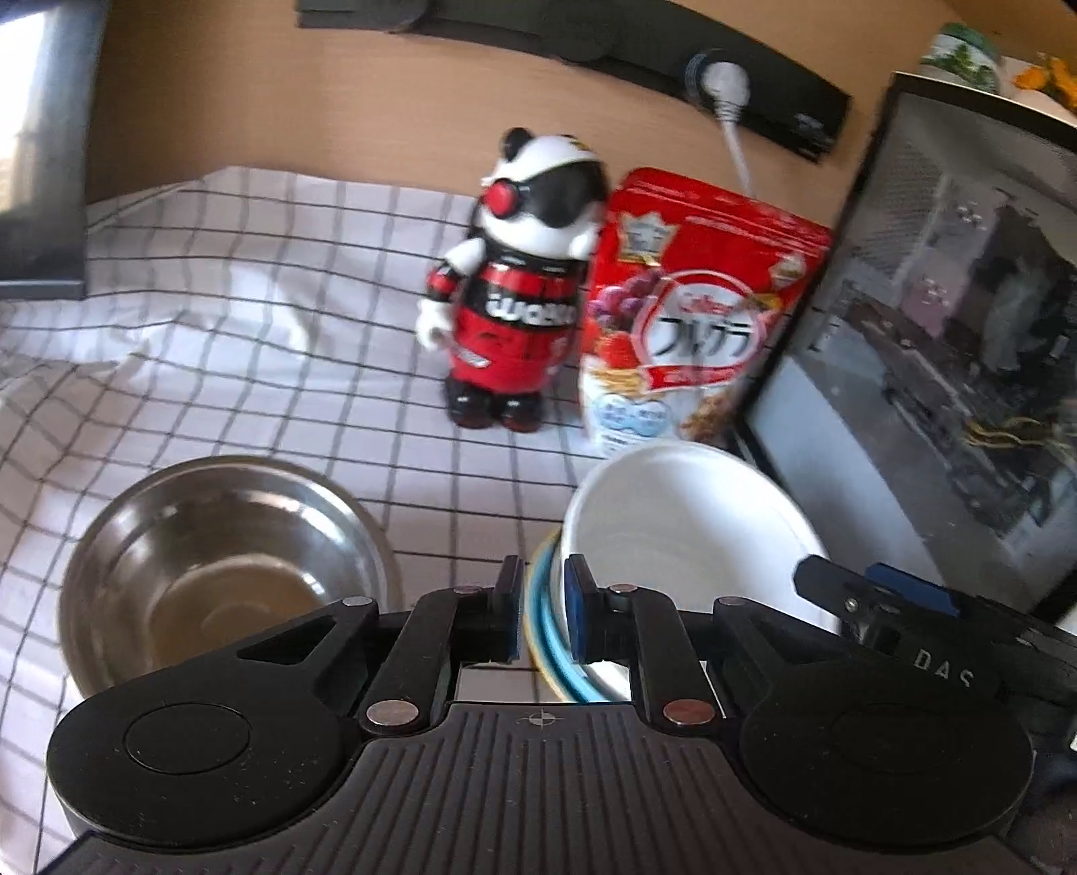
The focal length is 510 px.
**Going by the photo, to move the steel bowl located at (217,560) to where the panda figurine is, would you go right or left?**
right

**Does the steel bowl located at (217,560) appear to the left or to the right of the white bowl located at (686,537) in the frame?**
left

**For the steel bowl located at (217,560) to reach the panda figurine, which vertical direction in the image does it need to move?**
up

**Does the width of the panda figurine fall short of 27 cm? (yes/no)**
yes

**If the robot picked up the panda figurine and carried it over to the white bowl located at (686,537), would it move up or down in the image?**
down

